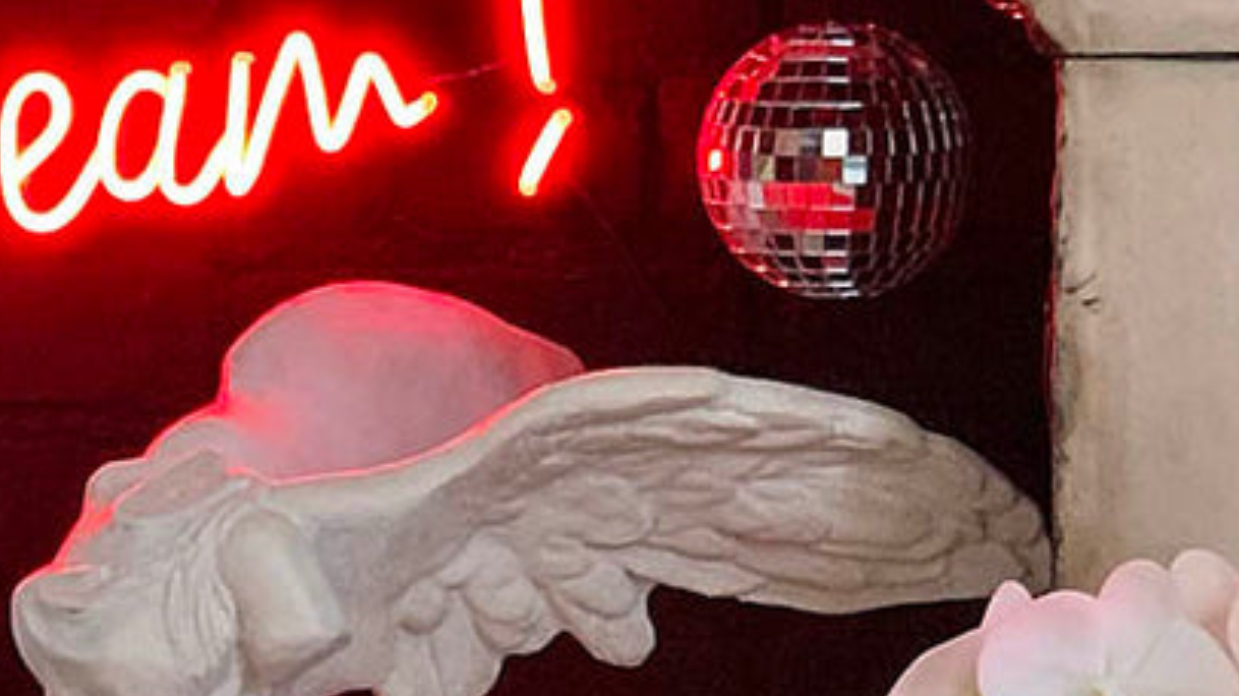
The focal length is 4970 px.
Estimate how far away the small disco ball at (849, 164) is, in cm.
296.7
